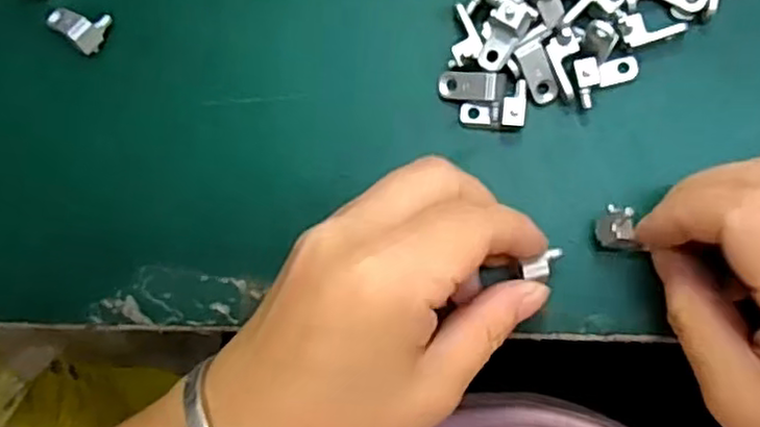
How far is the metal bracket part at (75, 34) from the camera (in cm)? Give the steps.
Edge pixels: (45, 23), (113, 23)
Physical size ~ 2.7 cm
Size in the image = 113 - 45 = 68 px
Focal length ~ 710 px
Depth = focal length * physical size / size in the image = 710 * 2.7 / 68 = 28.2 cm
